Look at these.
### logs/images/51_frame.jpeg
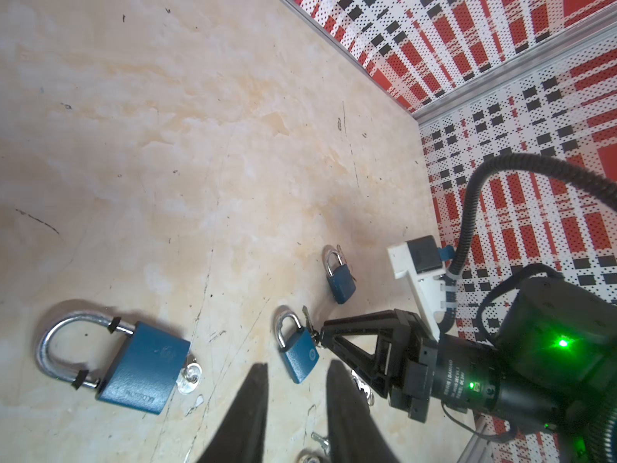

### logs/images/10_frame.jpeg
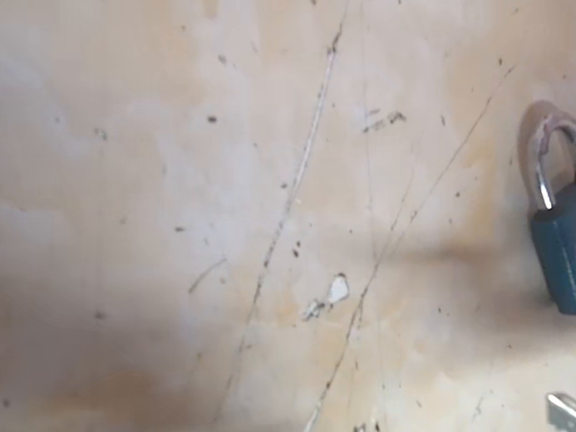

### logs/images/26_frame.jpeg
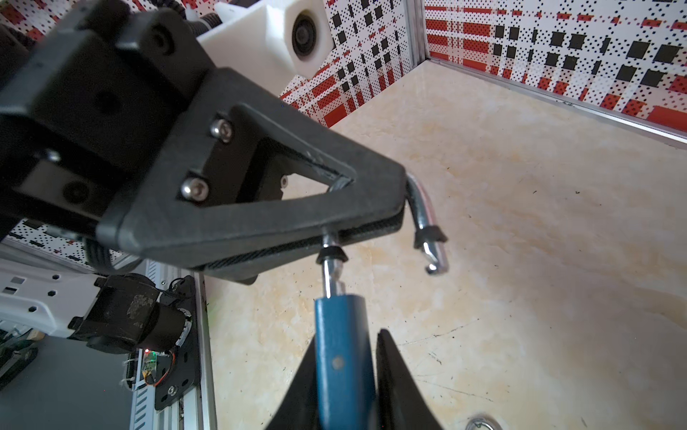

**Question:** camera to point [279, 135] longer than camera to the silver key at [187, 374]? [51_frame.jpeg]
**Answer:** yes

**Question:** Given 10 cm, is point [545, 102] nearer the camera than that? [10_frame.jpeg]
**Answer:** no

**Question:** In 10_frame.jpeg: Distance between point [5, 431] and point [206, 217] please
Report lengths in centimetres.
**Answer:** About 5.2 cm, straight-line.

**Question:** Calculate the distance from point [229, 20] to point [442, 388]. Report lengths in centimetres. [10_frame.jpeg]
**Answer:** About 10.9 cm, straight-line.

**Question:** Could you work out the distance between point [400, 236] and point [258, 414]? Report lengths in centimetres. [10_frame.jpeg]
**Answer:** About 5.8 cm apart.

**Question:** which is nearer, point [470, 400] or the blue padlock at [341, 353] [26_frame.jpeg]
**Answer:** the blue padlock at [341, 353]

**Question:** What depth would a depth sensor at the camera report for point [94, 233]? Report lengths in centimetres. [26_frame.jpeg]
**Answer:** It's about 7.6 cm away.

